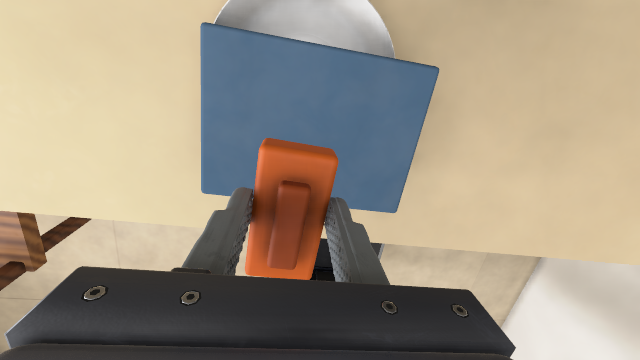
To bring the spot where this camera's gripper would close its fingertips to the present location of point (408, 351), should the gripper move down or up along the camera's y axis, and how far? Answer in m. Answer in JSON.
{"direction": "down", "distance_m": 0.024}

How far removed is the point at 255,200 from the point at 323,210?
40mm

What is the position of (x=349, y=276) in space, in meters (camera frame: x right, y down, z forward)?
(0.011, 0.037, 0.100)

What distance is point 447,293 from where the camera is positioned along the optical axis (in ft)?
0.258

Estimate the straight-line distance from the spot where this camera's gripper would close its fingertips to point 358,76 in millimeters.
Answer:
193

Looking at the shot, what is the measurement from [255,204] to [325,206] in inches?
1.61

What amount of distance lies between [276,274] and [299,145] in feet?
0.281

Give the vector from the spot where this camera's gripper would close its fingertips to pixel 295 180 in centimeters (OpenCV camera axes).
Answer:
(0.5, -1.6, -1.4)

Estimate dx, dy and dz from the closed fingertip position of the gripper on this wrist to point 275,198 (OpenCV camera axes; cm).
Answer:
(-0.7, -0.6, -1.1)

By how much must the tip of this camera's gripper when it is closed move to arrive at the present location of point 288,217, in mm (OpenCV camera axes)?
(1, 4, -17)

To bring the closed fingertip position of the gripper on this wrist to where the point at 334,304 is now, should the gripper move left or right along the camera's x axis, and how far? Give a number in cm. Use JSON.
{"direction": "right", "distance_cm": 2.2}

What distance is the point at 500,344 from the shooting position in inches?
2.55

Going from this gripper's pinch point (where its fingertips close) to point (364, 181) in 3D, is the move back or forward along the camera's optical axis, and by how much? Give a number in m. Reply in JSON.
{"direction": "forward", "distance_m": 0.176}

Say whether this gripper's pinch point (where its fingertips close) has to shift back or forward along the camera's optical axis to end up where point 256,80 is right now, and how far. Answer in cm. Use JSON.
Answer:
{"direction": "forward", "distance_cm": 12.0}

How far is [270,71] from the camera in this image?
0.918ft

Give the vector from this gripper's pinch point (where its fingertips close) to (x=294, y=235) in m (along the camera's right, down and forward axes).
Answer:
(0.004, 0.015, -0.012)

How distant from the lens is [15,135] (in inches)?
14.13

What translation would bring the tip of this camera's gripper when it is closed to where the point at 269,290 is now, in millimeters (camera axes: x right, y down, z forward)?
(5, 12, -93)

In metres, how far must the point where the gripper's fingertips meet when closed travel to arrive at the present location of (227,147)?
0.178

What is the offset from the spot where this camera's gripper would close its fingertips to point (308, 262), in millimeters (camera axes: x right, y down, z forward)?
(11, 37, 8)
